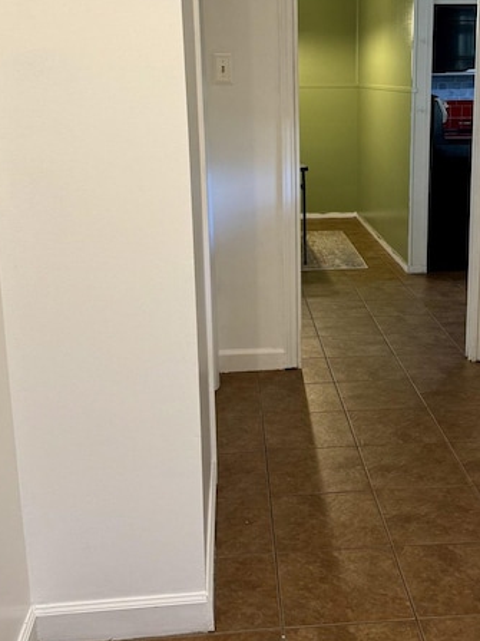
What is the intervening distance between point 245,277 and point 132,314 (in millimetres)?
1893

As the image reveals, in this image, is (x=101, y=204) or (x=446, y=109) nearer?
(x=101, y=204)

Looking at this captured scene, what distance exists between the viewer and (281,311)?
3846 mm

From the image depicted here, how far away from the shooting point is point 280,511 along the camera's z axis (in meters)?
2.67

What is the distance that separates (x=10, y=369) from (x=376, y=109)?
17.7 feet

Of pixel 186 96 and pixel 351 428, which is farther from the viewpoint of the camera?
pixel 351 428

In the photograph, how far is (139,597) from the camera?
2.11 meters

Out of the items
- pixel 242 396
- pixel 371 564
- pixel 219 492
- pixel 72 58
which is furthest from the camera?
pixel 242 396

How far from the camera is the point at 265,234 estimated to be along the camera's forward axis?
374 cm

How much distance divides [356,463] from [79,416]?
127cm

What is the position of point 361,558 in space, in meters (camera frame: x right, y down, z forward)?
(0.34, 0.66, 2.40)

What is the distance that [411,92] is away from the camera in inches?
211

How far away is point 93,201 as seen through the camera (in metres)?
1.84

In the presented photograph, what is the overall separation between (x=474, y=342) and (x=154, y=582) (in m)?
2.25

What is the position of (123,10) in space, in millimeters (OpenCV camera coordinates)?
(-233, -625, 1740)

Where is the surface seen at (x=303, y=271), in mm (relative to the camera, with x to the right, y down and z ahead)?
(432, -333, 5840)

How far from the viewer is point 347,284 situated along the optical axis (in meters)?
5.39

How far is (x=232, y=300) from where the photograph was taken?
3.82 m

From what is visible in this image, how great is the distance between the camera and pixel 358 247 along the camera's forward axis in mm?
6552

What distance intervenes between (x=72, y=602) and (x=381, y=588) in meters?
0.78

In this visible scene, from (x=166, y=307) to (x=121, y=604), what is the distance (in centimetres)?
73

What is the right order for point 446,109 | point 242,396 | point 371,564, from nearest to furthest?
point 371,564 < point 242,396 < point 446,109

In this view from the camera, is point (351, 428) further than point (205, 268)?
Yes
